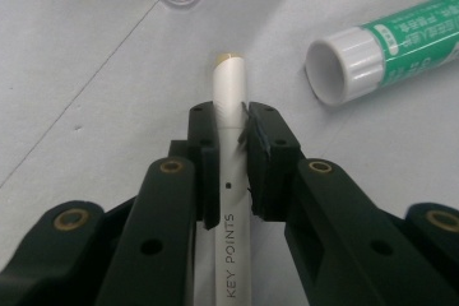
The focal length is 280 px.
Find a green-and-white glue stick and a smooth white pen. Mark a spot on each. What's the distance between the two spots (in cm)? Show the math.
Green-and-white glue stick: at (379, 52), depth ≈ 9.0 cm
Smooth white pen: at (232, 247), depth ≈ 9.1 cm
Difference across the image ≈ 8.0 cm
Depth difference = 9.1 − 9.0 = 0.1 cm
Straight-line distance = √(difference across the image² + depth difference²) = √(8.0² + 0.1²) = 8.0 cm
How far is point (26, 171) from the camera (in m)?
0.10
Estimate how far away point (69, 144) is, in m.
0.10
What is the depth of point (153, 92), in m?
0.11
